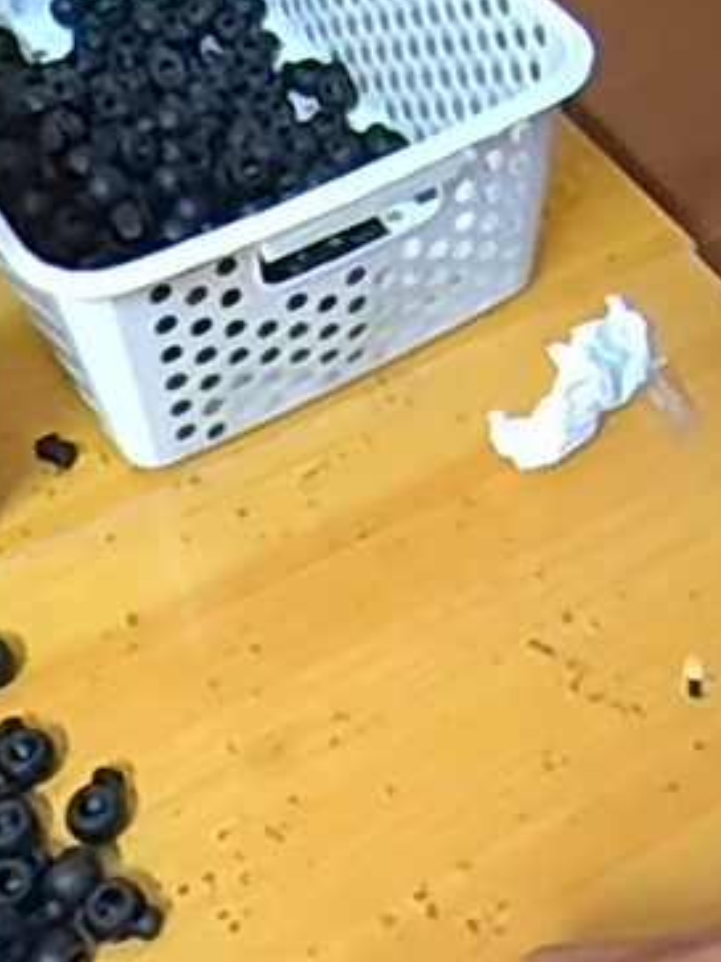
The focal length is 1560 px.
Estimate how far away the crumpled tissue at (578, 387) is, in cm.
56.3
